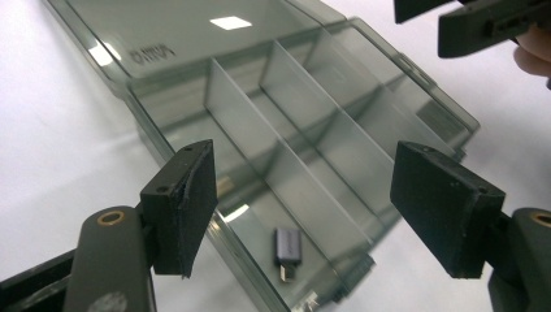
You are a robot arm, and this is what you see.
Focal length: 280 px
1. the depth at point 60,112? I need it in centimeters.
15.9 cm or so.
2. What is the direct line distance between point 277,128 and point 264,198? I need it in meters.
Around 0.056 m.
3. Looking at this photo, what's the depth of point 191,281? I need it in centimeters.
13.4 cm from the camera.
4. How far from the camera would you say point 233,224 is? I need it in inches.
The depth is 6.0 in.
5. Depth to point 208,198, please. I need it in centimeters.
Maybe 8.2 cm.
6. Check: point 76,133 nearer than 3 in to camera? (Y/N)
N.
